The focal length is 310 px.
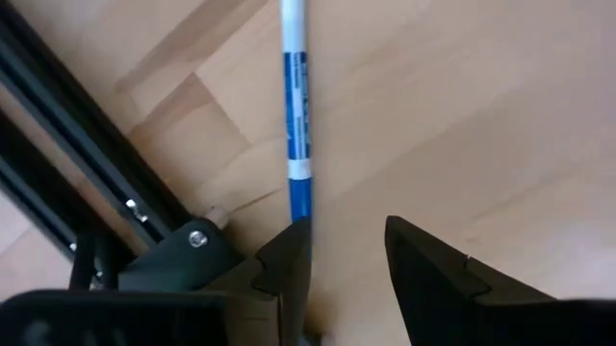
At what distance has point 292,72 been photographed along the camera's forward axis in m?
0.14

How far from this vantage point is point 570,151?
0.15 meters

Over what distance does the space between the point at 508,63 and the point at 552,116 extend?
3.4cm

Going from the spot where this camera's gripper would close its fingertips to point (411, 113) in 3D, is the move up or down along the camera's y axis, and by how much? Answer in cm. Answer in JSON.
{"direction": "up", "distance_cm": 5.0}

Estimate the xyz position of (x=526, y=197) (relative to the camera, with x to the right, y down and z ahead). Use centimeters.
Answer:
(11.3, 1.1, 16.2)

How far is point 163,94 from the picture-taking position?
167 millimetres

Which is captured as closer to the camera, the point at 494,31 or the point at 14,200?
the point at 494,31

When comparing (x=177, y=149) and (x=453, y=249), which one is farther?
(x=177, y=149)

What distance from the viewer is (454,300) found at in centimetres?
6.0

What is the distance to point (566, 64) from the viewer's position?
14.1cm

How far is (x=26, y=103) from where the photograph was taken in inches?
5.89

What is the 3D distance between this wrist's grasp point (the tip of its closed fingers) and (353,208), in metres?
0.07

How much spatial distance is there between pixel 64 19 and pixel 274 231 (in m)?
0.16

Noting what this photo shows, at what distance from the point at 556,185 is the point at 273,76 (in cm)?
15.5

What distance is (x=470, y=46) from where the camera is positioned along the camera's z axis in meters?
0.14

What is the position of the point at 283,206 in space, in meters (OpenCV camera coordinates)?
(-0.016, 0.017, 0.180)

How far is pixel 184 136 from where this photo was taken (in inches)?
6.84

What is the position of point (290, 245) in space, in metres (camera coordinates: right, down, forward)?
(-0.005, 0.018, 0.081)

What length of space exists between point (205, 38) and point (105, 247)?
123 millimetres

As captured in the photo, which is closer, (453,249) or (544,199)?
(453,249)

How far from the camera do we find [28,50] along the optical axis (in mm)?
153

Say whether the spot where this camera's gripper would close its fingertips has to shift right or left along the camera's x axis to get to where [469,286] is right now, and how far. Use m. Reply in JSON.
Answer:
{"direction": "right", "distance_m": 0.020}

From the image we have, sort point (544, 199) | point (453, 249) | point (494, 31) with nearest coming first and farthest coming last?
point (453, 249)
point (494, 31)
point (544, 199)

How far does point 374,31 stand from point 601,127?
4.63 inches

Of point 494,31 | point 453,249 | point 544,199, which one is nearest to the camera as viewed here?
point 453,249

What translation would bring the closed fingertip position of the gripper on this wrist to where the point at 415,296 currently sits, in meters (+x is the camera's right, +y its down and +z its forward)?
(0.016, 0.011, -0.032)

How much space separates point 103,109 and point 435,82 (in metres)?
0.18
